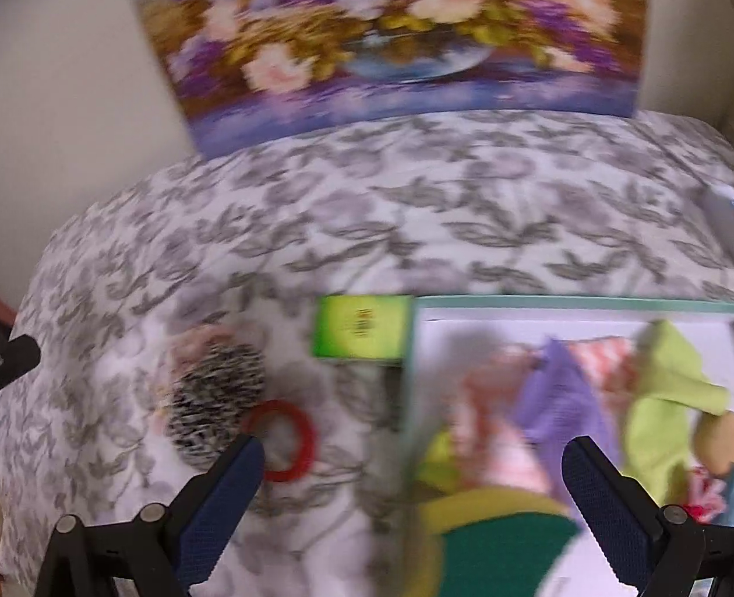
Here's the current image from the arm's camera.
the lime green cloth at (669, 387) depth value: 15.6 centimeters
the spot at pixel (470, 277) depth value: 26.4 centimeters
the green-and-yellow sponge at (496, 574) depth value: 11.4 centimeters
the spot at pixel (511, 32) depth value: 29.0 centimeters
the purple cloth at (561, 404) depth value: 14.1 centimeters
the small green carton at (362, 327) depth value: 23.7 centimeters
